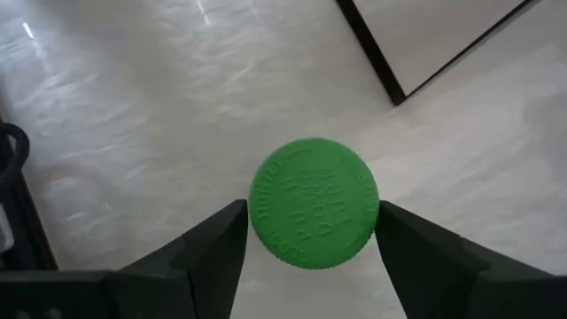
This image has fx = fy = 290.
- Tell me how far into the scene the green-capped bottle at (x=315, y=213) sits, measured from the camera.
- 9.6 centimeters from the camera.
